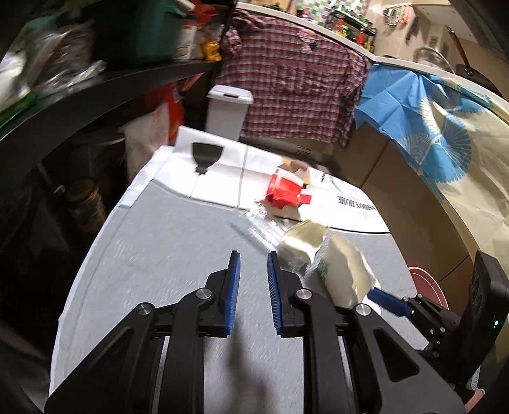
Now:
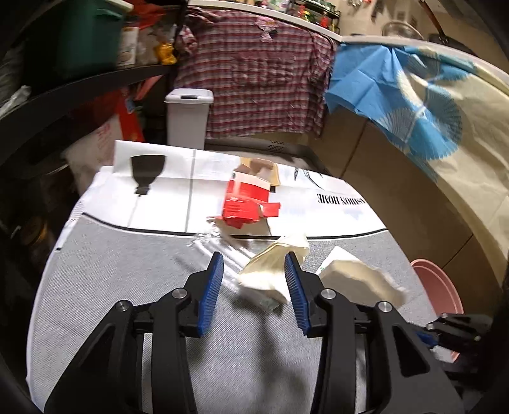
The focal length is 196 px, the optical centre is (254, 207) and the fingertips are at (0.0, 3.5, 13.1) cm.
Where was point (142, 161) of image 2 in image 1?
[203, 148]
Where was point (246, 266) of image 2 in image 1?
[283, 236]
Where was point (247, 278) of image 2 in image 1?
[287, 239]
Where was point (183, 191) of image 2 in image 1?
[234, 176]
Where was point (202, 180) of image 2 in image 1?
[251, 170]
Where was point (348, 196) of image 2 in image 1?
[362, 202]
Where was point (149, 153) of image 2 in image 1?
[209, 142]
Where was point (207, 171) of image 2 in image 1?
[256, 164]
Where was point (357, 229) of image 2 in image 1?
[366, 228]
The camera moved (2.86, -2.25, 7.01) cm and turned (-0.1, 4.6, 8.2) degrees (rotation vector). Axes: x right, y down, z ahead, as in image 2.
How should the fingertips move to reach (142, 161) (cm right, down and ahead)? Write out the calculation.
In image 1: (203, 148)
Lens distortion: too large to triangulate
Depth by eye ≈ 23.6 cm
Right of the camera ≈ -15.5 cm
Down from the camera ≈ -6.3 cm
From the fingertips = (right, down, depth) − fingertips = (-15.5, -6.3, 23.6) − (0.0, 3.5, 13.1) = (-15.5, -9.8, 10.5) cm
Between the fingers? no
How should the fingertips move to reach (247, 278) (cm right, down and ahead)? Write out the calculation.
In image 1: (287, 239)
Lens distortion: small
With the camera's turn undone = (287, 239) rotated by (0.1, -4.6, -8.2) degrees = (275, 234)
Parallax in y = 234 − 278 = -44 px
Pixels from centre = 234 − 207 = 27 px
Depth = (focal length × move down − pixels from centre × move ahead) / parallax = (196 × (-2.25) − 27 × 7.01) / (-44) = (-441 − 189.27) / (-44) = -630.27 / (-44) = 14.3 cm
Right of the camera ≈ -0.6 cm
Down from the camera ≈ 5.4 cm
From the fingertips = (right, down, depth) − fingertips = (-0.6, 5.4, 14.3) − (0.0, 3.5, 13.1) = (-0.6, 1.9, 1.2) cm
Between the fingers? no
